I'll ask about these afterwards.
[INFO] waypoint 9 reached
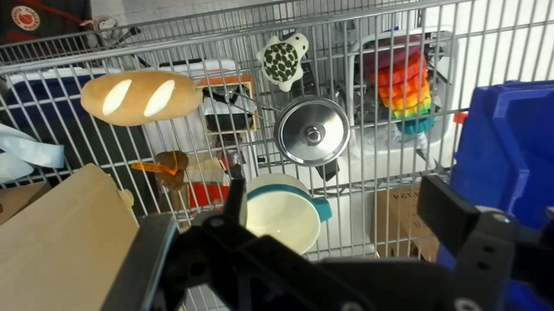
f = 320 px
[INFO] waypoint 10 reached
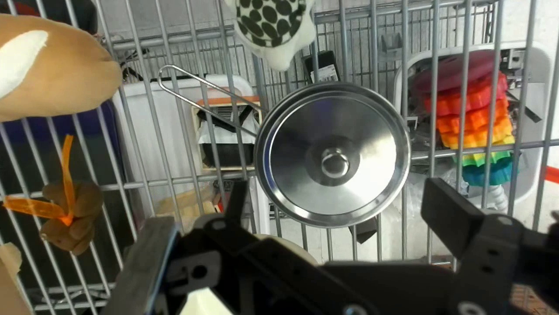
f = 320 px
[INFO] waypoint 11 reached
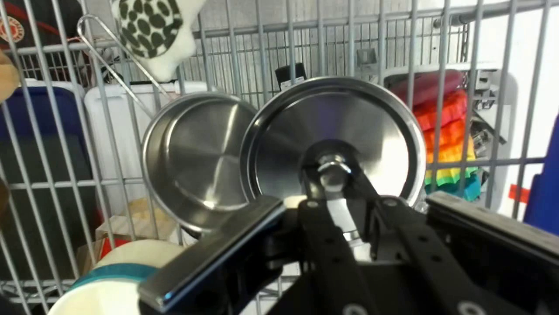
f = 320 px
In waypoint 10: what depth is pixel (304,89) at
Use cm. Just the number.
20.0
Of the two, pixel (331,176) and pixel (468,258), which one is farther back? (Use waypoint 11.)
pixel (331,176)
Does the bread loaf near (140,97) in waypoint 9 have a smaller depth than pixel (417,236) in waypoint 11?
no
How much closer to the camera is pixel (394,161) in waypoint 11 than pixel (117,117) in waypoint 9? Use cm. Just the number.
18.9
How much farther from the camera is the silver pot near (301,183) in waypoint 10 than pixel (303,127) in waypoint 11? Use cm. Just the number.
2.9
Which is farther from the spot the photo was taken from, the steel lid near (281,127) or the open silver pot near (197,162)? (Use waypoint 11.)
open silver pot
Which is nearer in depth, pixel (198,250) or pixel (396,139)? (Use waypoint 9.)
pixel (198,250)
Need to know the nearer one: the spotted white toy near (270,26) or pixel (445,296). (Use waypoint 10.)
pixel (445,296)
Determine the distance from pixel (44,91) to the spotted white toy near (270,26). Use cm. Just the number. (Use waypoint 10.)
13.7
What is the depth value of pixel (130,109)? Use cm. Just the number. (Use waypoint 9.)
36.1
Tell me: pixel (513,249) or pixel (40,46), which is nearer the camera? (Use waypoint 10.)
pixel (513,249)
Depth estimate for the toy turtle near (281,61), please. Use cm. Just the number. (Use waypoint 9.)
37.4
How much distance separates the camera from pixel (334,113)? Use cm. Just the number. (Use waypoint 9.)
40.1
